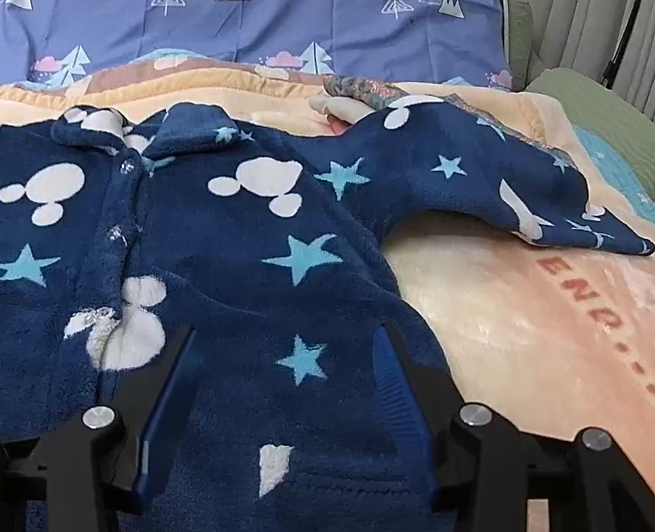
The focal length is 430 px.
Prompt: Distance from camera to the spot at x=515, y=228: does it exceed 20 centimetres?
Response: yes

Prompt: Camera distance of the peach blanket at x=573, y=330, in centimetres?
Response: around 26.4 centimetres

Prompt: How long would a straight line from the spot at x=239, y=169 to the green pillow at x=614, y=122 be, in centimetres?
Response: around 89.7 centimetres

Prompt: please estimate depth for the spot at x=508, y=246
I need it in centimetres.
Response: around 33.1 centimetres

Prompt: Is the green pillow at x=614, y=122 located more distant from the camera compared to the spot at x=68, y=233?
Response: yes

